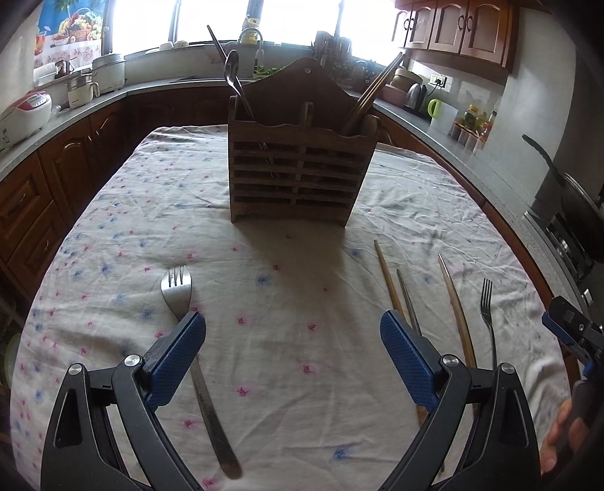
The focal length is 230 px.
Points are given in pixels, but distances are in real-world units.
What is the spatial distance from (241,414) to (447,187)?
0.588m

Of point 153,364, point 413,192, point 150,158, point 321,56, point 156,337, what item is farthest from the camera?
point 321,56

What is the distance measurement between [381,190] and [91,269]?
1.403 feet

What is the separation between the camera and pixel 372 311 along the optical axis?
201 mm

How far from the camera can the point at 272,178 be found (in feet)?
0.748

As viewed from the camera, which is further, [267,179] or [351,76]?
[351,76]

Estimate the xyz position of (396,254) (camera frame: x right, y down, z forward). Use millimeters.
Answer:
(128, 8, 261)

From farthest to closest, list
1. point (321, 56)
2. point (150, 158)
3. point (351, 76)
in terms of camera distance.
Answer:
point (351, 76) → point (321, 56) → point (150, 158)

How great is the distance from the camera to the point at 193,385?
0.438 ft

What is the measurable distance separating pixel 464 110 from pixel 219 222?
152.3cm

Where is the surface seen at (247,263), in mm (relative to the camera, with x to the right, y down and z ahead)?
(-41, 15, 220)

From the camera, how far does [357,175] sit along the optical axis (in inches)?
9.19

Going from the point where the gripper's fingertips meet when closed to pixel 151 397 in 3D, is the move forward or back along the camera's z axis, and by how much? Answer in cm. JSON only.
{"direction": "back", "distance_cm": 7.5}

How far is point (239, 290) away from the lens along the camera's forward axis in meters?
0.197

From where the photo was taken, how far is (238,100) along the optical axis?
180 mm

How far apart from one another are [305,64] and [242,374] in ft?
0.980

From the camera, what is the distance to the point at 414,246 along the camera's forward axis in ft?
0.913

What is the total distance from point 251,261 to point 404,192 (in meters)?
0.317

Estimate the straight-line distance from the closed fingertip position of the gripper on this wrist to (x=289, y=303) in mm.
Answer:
66

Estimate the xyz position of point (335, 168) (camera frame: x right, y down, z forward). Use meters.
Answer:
(0.046, -0.081, 0.227)

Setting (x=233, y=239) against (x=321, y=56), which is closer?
(x=233, y=239)

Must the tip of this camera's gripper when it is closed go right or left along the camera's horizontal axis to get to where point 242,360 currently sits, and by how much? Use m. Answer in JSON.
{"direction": "left", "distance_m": 0.035}

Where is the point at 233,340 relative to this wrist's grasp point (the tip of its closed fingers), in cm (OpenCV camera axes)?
(-4.3, 3.5, 3.4)

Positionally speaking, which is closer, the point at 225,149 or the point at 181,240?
the point at 181,240

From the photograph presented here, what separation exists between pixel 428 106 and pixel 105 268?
1.269 metres

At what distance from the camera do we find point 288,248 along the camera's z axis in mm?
241

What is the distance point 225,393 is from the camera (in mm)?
135
